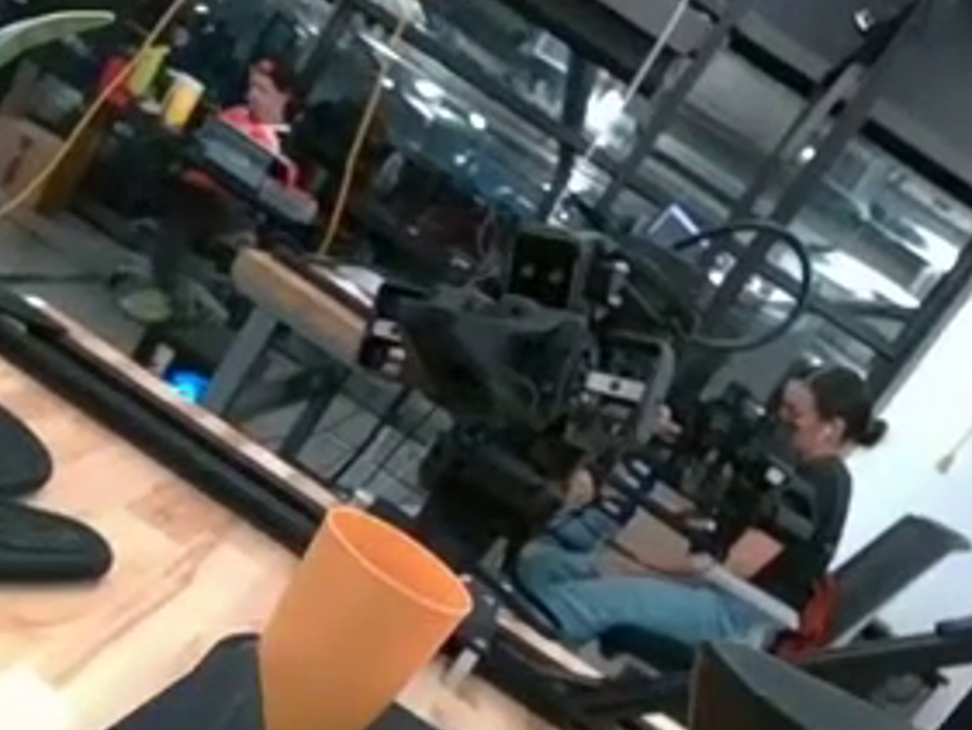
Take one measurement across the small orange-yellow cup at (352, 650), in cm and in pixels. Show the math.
Actual size ≈ 6.8 cm
Endpoints: (285, 595), (400, 689)
Size in the image = √((400 - 285)² + (689 - 595)²) = 149 px
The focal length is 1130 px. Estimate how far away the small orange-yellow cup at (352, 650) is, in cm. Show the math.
Distance from the camera = focal length × actual size / size in the image = 1130 × 6.8 / 149 = 51.6 cm
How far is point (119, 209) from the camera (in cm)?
435.9
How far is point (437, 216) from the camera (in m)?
4.414
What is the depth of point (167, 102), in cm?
420.4
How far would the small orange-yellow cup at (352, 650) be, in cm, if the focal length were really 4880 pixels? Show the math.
Distance from the camera = focal length × actual size / size in the image = 4880 × 6.8 / 149 = 222.7 cm
